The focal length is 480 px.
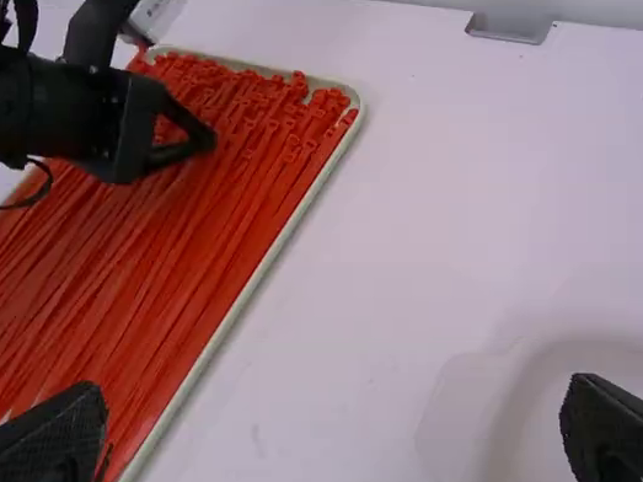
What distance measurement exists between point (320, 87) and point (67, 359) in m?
0.28

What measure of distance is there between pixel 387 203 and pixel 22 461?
0.921 ft

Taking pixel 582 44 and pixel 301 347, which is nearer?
pixel 301 347

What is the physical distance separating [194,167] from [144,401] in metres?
0.18

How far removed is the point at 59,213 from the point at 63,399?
364 millimetres

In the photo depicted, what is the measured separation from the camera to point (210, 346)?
0.988ft

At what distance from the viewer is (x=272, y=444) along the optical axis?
0.27 meters

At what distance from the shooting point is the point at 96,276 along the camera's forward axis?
1.160 ft

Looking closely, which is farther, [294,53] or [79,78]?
[294,53]

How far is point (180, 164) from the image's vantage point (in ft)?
1.26

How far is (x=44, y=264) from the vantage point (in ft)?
1.23

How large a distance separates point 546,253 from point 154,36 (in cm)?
27.3

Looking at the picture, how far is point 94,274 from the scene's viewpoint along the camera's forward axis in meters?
0.35

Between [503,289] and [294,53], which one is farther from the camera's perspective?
[294,53]

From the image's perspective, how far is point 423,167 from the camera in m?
0.34

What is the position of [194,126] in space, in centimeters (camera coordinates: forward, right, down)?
(35.1, -9.2, -8.4)

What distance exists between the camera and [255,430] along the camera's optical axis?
27.8 cm

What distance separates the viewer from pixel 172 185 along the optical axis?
1.239ft

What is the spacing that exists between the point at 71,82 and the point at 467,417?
0.900 feet

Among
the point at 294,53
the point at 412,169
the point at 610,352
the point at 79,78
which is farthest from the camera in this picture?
the point at 294,53

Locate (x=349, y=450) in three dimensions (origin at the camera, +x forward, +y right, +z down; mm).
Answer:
(260, 15, 112)

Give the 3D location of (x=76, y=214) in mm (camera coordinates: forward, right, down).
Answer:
(395, -199, -22)

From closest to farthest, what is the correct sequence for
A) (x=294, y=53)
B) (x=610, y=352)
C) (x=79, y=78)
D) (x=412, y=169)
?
(x=610, y=352), (x=79, y=78), (x=412, y=169), (x=294, y=53)
